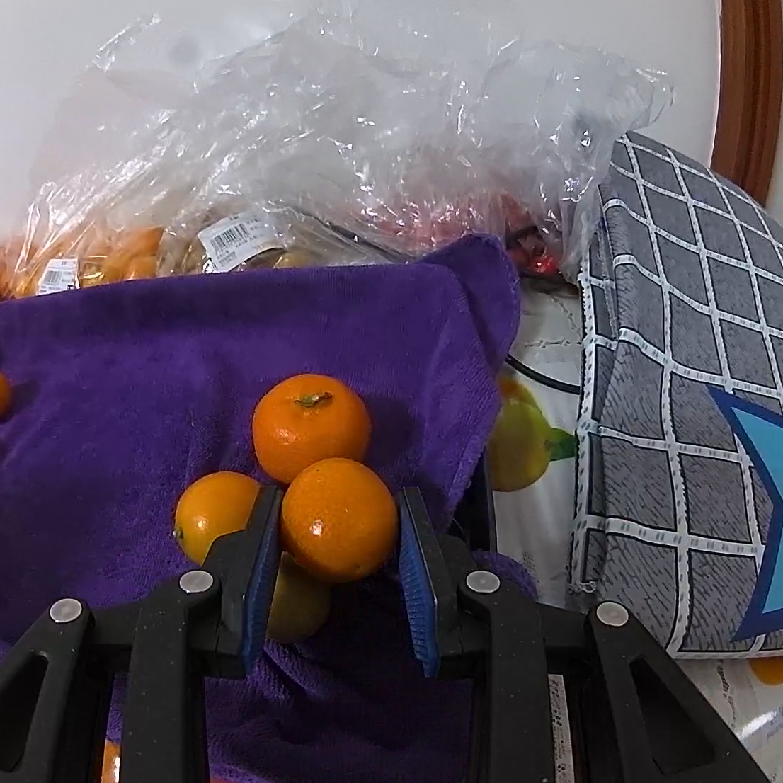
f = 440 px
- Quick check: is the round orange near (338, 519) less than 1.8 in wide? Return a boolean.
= true
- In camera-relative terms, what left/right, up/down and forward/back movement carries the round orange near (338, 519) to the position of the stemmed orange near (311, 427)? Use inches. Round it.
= left by 0, up by 1, forward by 2
